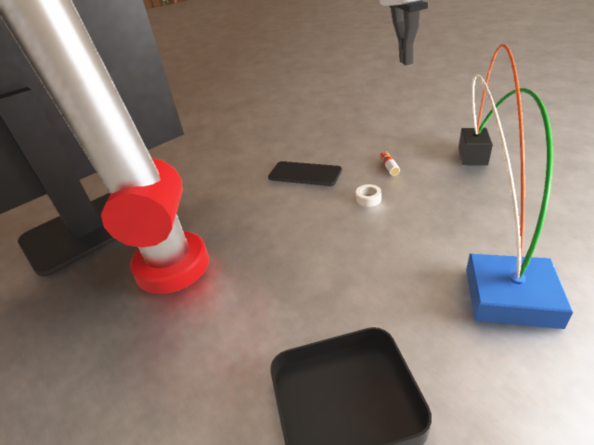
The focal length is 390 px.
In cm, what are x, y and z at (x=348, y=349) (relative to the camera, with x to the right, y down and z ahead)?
(6.6, 16.3, 50.3)

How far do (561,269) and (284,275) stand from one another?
0.410 m

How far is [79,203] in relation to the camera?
2.367 ft

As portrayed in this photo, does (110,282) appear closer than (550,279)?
No

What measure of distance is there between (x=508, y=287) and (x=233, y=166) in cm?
63.0

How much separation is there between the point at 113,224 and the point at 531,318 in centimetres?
56.2

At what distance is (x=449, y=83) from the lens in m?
1.179

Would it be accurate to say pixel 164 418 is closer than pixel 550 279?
Yes

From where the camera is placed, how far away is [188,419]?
1.497 feet

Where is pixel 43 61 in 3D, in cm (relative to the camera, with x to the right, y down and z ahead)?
(-27.3, -17.3, 42.1)

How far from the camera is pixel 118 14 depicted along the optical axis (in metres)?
0.669

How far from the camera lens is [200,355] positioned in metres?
0.523

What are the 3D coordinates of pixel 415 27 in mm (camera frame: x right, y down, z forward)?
(133, -220, 441)

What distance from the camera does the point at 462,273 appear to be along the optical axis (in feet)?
1.925

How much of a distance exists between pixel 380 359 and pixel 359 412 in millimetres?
73

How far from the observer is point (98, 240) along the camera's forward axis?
733 mm

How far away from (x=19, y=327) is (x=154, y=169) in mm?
327

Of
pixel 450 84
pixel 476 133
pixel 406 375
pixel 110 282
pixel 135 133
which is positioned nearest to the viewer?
pixel 406 375

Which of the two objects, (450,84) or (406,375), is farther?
(450,84)

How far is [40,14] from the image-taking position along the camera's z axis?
39.8cm

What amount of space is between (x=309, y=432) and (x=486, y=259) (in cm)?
33.5

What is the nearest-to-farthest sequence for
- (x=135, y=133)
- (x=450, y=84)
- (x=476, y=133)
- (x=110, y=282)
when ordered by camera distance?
1. (x=135, y=133)
2. (x=110, y=282)
3. (x=476, y=133)
4. (x=450, y=84)

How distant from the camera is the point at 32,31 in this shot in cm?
40.3
